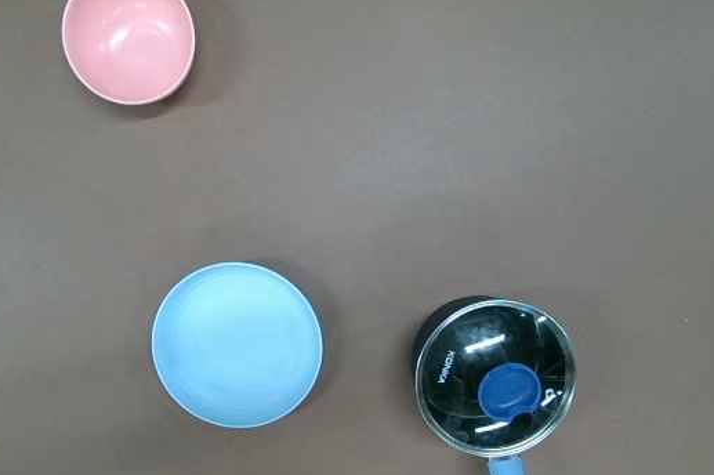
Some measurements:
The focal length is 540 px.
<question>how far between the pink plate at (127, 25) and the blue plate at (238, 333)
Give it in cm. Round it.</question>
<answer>approx. 36cm</answer>
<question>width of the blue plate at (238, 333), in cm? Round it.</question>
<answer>approx. 20cm</answer>
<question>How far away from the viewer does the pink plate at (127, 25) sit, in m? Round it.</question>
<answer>approx. 0.58m</answer>
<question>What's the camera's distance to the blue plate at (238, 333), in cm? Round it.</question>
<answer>approx. 64cm</answer>
